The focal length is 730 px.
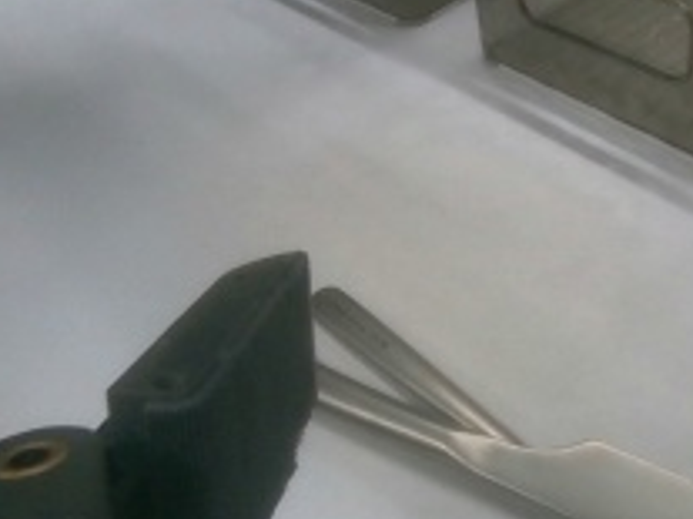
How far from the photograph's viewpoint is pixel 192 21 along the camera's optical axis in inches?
16.46

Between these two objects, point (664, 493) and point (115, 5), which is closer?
point (664, 493)

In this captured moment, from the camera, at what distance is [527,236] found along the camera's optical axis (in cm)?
25.2

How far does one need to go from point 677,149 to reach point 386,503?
0.173 m

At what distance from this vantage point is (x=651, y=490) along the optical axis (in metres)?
0.167

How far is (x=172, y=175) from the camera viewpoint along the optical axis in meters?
0.323

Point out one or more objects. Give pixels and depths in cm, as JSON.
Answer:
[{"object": "knife", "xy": [687, 510], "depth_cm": 16.1}]

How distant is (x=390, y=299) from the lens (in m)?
0.247

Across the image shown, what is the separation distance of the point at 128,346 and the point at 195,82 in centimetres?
16.1

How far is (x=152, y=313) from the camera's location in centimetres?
26.9

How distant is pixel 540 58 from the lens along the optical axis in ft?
0.982

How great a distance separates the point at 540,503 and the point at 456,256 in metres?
0.095

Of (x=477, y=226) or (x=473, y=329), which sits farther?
(x=477, y=226)

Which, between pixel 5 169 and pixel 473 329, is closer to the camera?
pixel 473 329

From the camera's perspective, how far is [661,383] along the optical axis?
19.9cm

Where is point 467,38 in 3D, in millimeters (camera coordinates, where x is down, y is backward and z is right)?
(-109, -352, 59)

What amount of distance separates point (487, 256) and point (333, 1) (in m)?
0.214

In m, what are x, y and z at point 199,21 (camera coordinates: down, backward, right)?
(-0.130, -0.417, -0.078)
